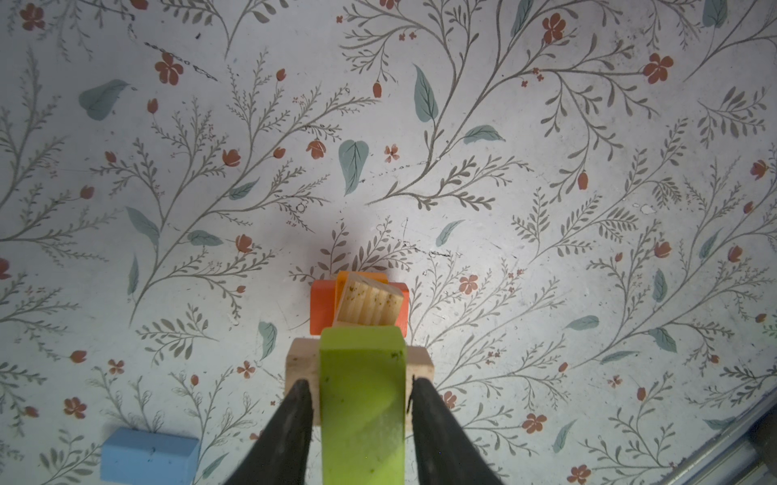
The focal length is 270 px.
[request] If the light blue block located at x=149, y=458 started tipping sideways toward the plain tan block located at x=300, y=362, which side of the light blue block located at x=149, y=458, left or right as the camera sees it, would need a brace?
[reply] Right.
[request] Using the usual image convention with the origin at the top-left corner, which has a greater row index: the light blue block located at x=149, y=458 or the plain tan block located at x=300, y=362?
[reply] The light blue block.
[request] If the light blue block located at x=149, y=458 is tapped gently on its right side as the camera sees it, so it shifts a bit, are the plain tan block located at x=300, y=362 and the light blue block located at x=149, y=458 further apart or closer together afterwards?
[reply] Further apart.
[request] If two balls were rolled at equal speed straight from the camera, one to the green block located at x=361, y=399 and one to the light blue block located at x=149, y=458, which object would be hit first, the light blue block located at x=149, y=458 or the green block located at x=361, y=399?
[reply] The green block.
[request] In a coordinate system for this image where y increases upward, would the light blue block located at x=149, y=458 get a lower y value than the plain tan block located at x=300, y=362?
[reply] Yes.
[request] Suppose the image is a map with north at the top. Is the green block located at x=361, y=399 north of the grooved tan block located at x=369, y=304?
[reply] No.
